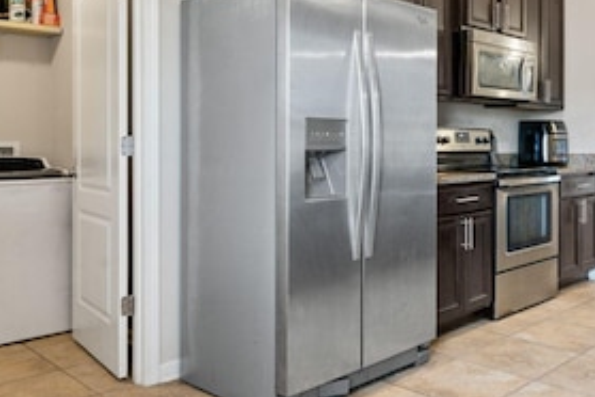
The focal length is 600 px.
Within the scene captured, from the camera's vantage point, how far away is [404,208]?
292 cm

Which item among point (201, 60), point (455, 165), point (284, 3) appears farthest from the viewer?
point (455, 165)

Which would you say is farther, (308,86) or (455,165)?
(455,165)

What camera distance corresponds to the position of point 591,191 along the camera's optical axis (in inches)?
177

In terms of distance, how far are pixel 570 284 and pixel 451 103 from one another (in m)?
1.77

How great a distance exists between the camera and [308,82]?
2.55 metres

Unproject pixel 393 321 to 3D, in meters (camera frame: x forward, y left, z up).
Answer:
(2.92, -0.48, -0.60)

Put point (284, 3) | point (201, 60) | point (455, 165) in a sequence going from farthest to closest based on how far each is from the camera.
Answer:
point (455, 165)
point (201, 60)
point (284, 3)

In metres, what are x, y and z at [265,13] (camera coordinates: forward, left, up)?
(2.56, 0.11, 0.77)

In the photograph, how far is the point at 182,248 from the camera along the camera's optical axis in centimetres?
317

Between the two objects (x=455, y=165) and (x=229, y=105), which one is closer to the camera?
(x=229, y=105)

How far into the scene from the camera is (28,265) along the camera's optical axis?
4.03 m

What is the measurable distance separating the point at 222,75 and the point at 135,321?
4.11ft

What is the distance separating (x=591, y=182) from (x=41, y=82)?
167 inches

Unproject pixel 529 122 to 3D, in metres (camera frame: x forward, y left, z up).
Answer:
(4.70, -1.94, 0.63)

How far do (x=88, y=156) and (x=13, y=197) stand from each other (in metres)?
0.70

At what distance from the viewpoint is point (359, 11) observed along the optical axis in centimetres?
269

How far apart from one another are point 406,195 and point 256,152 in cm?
77

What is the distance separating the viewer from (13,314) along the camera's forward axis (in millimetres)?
4003

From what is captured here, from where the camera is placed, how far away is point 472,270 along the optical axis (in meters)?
3.58

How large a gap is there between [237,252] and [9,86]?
2.79m

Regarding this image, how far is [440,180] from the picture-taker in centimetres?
337
